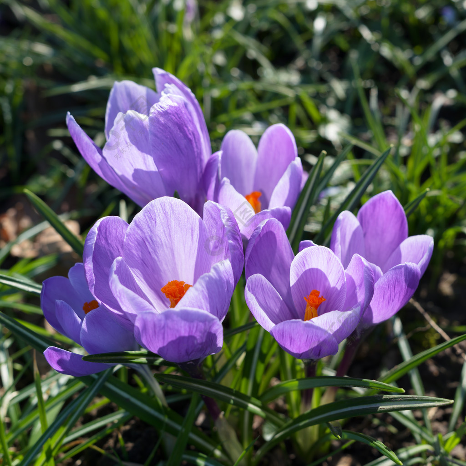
Measured from the camera, the flower stigma at [175, 291] is 0.237m away.
Seen from the camera, the green leaf at [350, 411] lies at a depth of 0.247m.
Measured from the camera, the point at [240, 305] is 0.312m away.
Measured from the camera, the purple petal at [178, 144] is 0.257m away.
